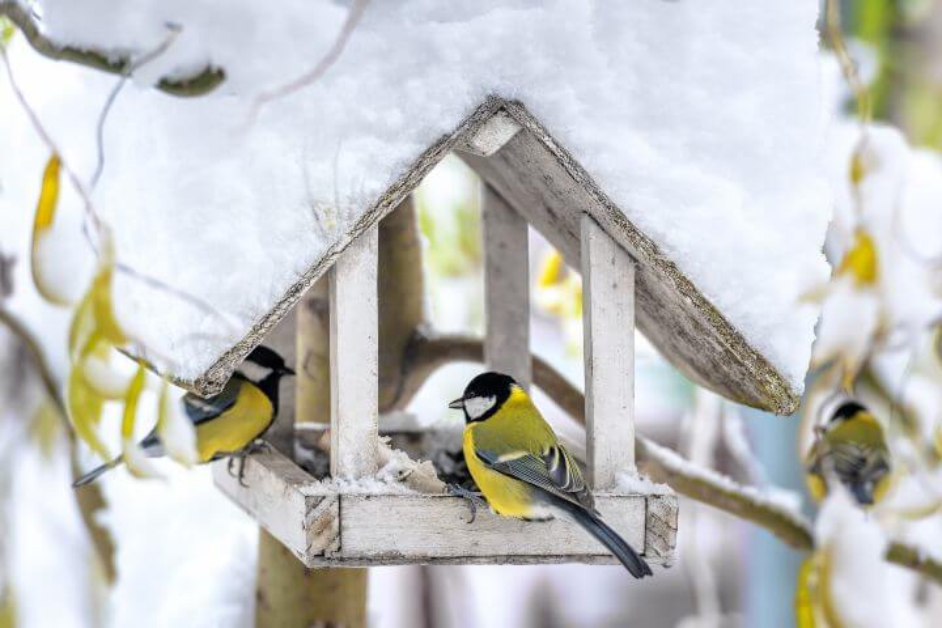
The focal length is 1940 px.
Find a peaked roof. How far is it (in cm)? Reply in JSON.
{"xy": [560, 216], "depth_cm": 114.4}
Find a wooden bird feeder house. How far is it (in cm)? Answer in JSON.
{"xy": [607, 369], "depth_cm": 106.9}
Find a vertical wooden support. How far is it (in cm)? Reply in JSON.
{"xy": [607, 353], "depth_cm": 106.9}
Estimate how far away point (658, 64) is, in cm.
103.3
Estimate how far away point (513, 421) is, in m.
1.121
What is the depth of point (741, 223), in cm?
103.4
